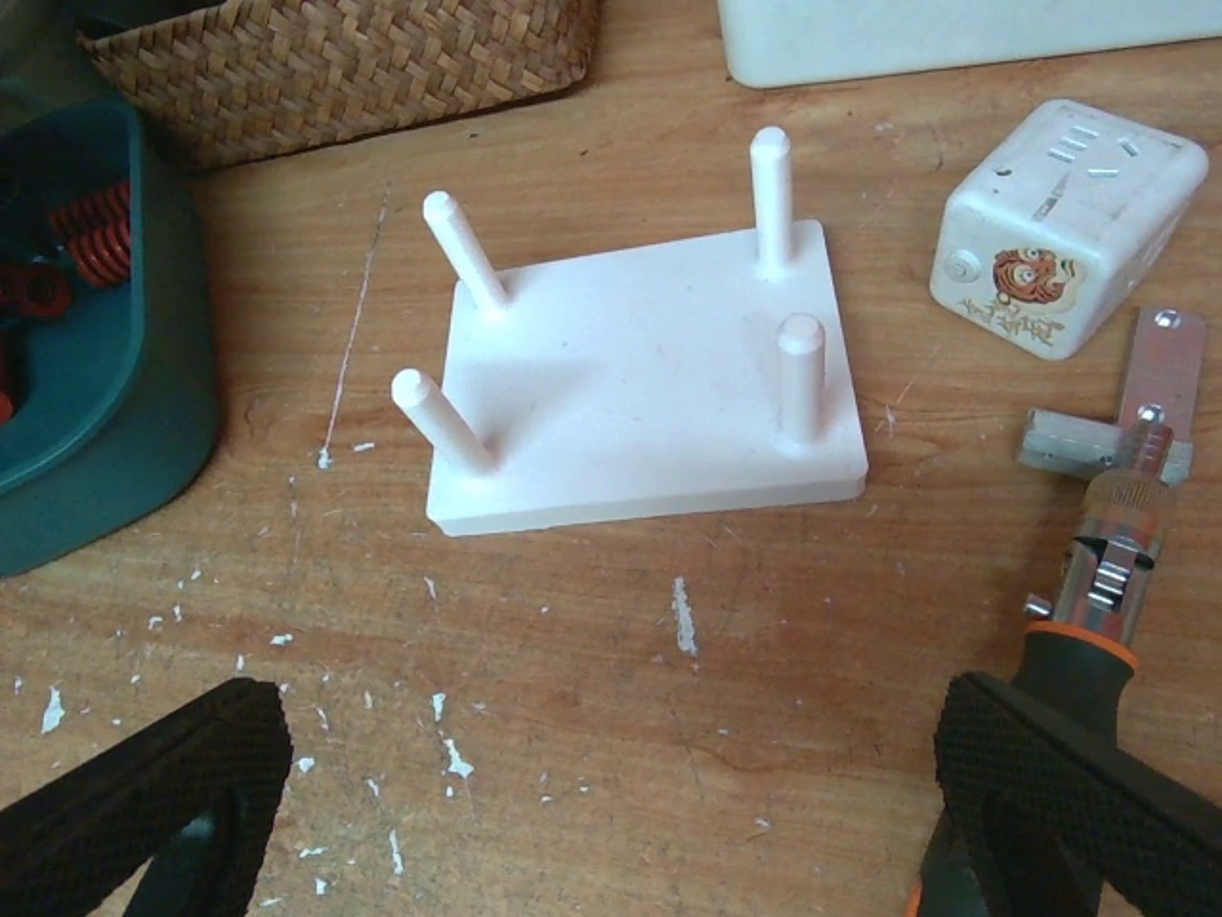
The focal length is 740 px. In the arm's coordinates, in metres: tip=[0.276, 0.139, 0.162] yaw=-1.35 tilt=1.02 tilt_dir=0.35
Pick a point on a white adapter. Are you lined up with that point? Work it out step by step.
White adapter: pixel (1066, 214)
Spot straight below the gripper: (721, 814)
Offset right in the picture ≈ 0.124 m
Offset up in the picture ≈ 0.159 m
Picture right, in the arm's axes = (cos(yaw), sin(yaw)) = (cos(-1.35), sin(-1.35)) = (0.219, -0.976)
Picture up, in the arm's axes = (-sin(yaw), cos(yaw)) = (0.976, 0.219)
Move = offset right · picture right + offset up · picture up = 0.124 · (0.219, -0.976) + 0.159 · (0.976, 0.219) = (0.182, -0.086) m
New position = tip + move = (0.276, 0.139) + (0.182, -0.086) = (0.458, 0.053) m
Distance to move = √(0.182² + (-0.086)²) = 0.201 m
Lined up (within 0.02 m)? 0.201 ≥ 0.02, so no
